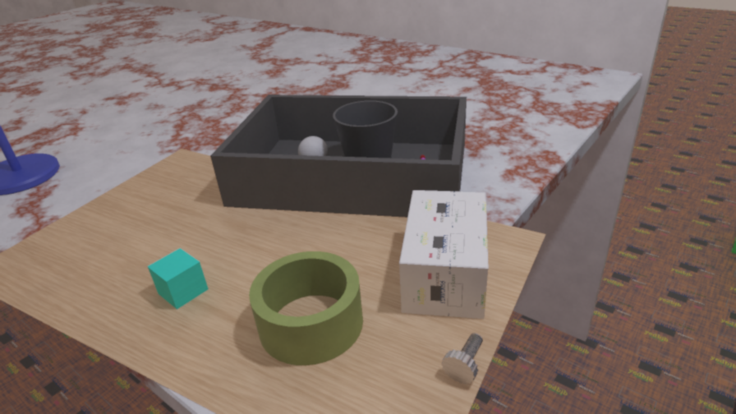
Q1. Between the cup at pixel [368, 135] and the cube at pixel [178, 278], what's closest to the camera?
A1. the cube

Q2. Estimate how far from the lens the box at pixel [445, 255] is. [cm]
A2. approx. 45.8 centimeters

Q3. Which one is more distant from the lens: the surface at [160, 292] or the ball at pixel [313, 147]?
A3. the ball at pixel [313, 147]

Q4. Depth to the surface at [595, 256], please. [cm]
A4. approx. 120.8 centimeters

Q5. In terms of depth, which comes first from the camera: the surface at [12, 186] or the surface at [425, 45]?
A5. the surface at [12, 186]

Q6. How far does the cup at pixel [368, 135] sit from the surface at [425, 45], in cm?
A6. approx. 62.7 centimeters

Q7. depth of the surface at [0, 402]
[cm]
A7. approx. 131.1 centimeters

Q8. What's the z-distance of the surface at [357, 333] from the camera, in cm?
A8. approx. 46.3 centimeters

